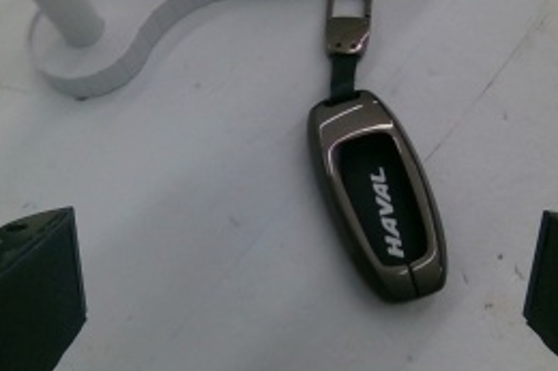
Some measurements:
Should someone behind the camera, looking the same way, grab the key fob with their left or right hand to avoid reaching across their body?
Right.
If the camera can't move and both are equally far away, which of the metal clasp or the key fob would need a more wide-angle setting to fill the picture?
The key fob.
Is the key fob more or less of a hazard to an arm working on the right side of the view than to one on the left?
More.
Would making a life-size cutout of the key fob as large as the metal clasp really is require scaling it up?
No.
